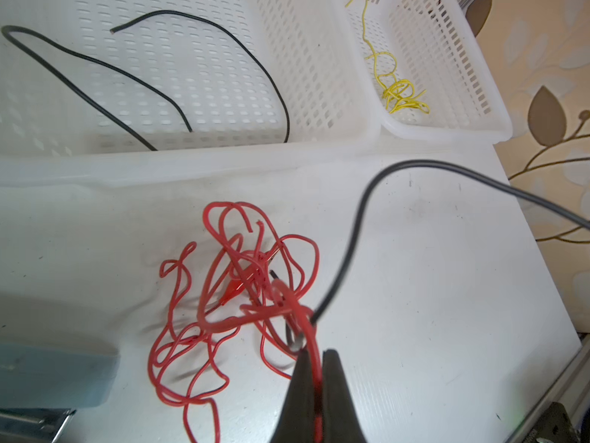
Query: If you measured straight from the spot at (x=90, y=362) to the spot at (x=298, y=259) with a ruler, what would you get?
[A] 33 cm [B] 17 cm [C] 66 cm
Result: [B]
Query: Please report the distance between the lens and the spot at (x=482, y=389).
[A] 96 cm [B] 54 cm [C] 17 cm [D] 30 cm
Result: [D]
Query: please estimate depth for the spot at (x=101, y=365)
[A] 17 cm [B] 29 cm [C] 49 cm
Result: [A]
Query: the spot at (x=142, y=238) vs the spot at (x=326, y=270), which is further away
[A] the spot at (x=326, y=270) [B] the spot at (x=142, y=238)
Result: [A]
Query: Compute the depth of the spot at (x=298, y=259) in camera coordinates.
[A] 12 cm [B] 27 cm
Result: [B]
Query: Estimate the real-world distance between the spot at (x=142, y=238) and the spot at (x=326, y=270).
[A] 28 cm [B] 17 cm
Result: [B]
